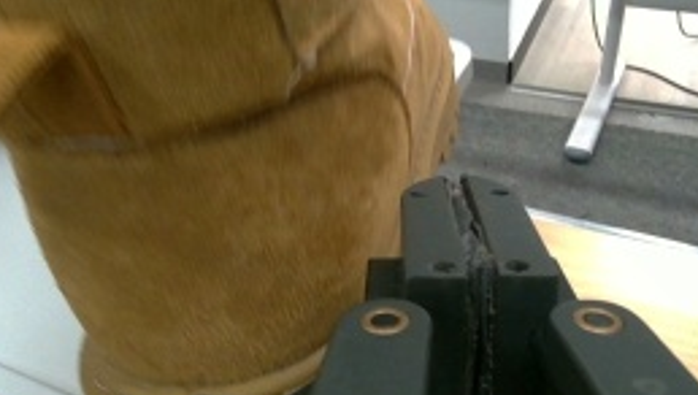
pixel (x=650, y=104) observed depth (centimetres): 157
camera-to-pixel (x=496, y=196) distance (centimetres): 11
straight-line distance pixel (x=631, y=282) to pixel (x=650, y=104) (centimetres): 138
